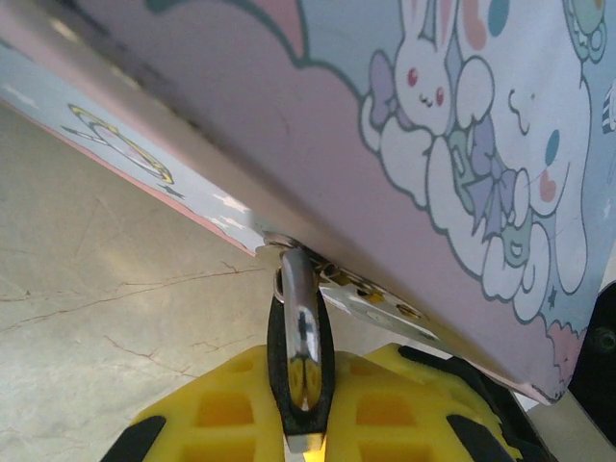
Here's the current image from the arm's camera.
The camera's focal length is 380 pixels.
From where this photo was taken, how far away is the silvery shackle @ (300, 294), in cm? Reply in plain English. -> From where the picture was taken, the silvery shackle @ (300, 294) is about 6.8cm away.
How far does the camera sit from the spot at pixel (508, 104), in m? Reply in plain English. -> The range from the camera to the spot at pixel (508, 104) is 0.073m.
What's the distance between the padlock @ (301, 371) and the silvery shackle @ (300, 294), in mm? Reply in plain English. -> The actual distance between the padlock @ (301, 371) and the silvery shackle @ (300, 294) is close to 13mm.
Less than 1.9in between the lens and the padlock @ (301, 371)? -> No.
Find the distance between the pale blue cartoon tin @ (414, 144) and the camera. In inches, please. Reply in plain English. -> From the lens, the pale blue cartoon tin @ (414, 144) is about 2.4in away.
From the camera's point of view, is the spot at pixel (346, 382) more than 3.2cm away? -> Yes.
